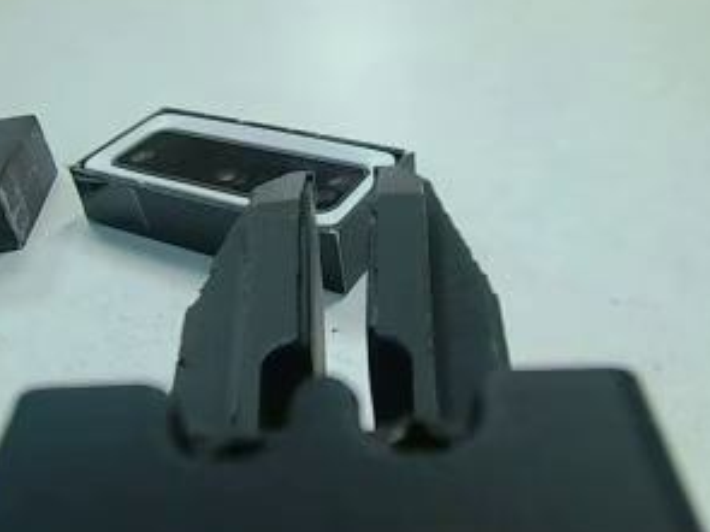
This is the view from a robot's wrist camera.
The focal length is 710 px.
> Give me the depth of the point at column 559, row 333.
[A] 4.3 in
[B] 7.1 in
[B]
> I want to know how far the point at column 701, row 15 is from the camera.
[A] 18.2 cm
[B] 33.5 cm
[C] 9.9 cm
[B]
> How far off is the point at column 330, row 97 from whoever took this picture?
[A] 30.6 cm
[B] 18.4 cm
[A]
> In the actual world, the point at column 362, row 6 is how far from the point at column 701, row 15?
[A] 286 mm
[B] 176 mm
[B]
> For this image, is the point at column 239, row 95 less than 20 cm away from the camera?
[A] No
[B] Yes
[A]
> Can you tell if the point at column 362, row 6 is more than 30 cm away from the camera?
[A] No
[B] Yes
[B]
